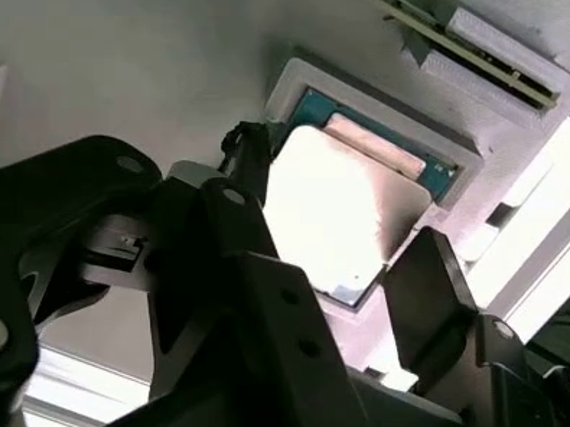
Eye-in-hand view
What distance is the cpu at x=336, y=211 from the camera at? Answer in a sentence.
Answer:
Relative to the camera, the cpu at x=336, y=211 sits at a depth of 6.1 in.
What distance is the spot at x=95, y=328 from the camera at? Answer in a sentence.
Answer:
Relative to the camera, the spot at x=95, y=328 sits at a depth of 8.0 in.
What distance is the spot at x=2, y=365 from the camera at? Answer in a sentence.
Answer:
Relative to the camera, the spot at x=2, y=365 sits at a depth of 2.5 in.
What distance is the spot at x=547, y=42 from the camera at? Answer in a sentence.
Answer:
Relative to the camera, the spot at x=547, y=42 sits at a depth of 5.8 in.
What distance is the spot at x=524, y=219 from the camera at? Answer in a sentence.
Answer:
Relative to the camera, the spot at x=524, y=219 sits at a depth of 7.0 in.
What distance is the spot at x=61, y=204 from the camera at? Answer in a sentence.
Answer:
Relative to the camera, the spot at x=61, y=204 sits at a depth of 3.6 in.
